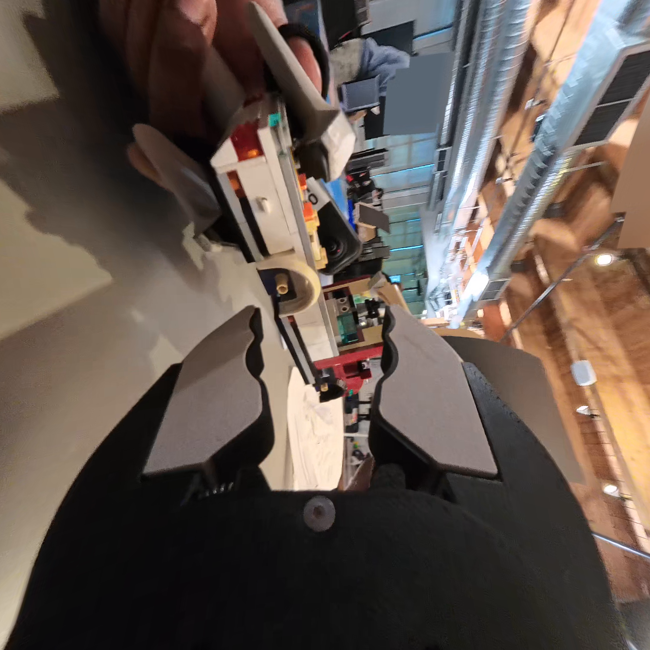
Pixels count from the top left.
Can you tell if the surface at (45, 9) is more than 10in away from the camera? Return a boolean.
false
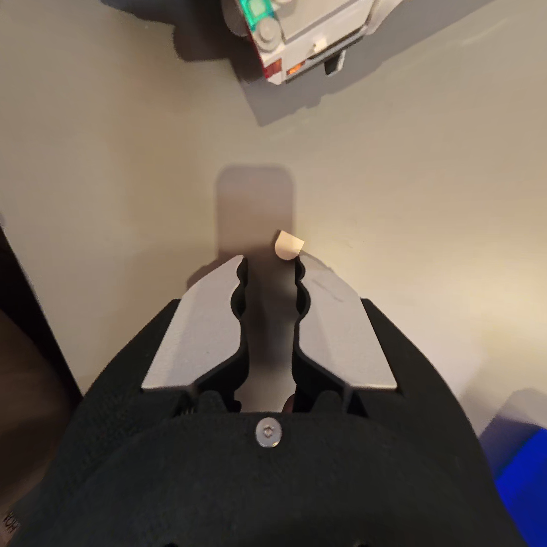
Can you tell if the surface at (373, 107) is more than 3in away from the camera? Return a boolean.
true
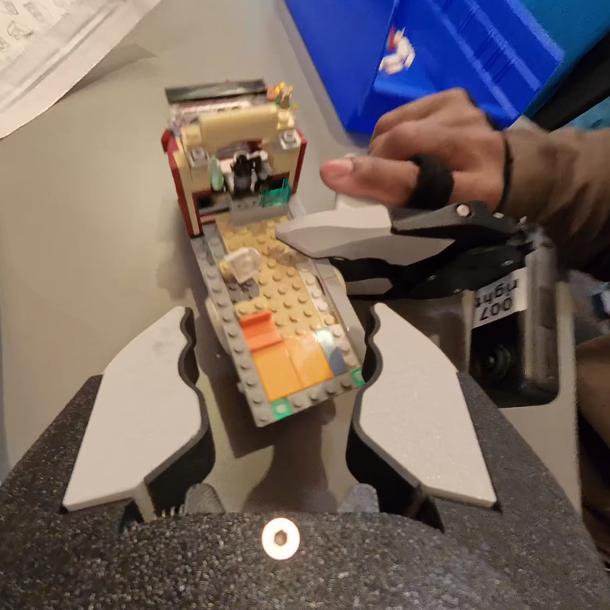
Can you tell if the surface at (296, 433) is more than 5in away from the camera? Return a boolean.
true
